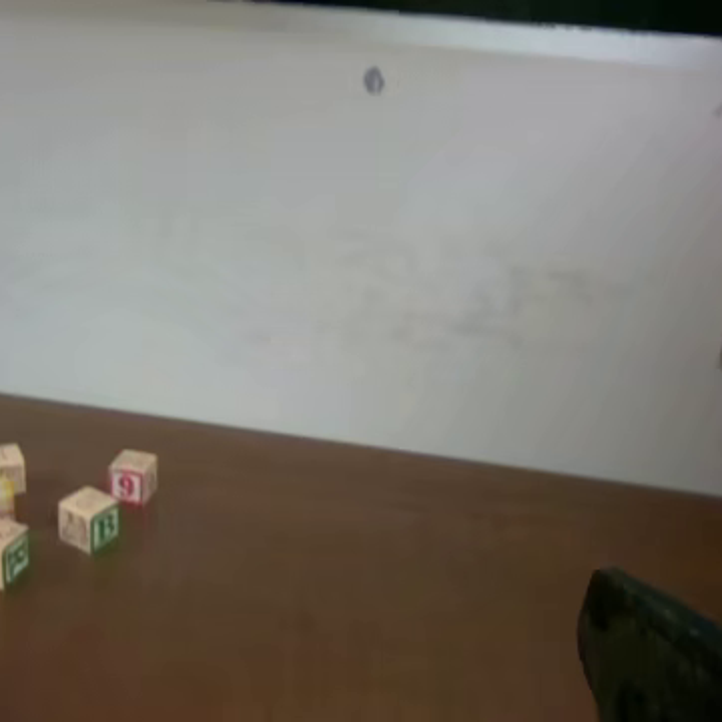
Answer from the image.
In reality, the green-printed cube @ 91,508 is 4.1 centimetres wide.
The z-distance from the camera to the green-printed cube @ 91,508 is 44.5 centimetres.
